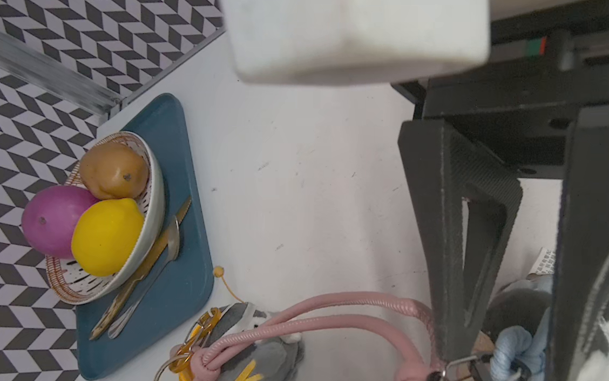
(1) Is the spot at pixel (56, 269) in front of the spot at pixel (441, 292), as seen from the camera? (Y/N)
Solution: N
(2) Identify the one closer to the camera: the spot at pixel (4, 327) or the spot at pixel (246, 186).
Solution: The spot at pixel (246, 186)
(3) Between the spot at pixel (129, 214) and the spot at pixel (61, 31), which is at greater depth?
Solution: The spot at pixel (61, 31)
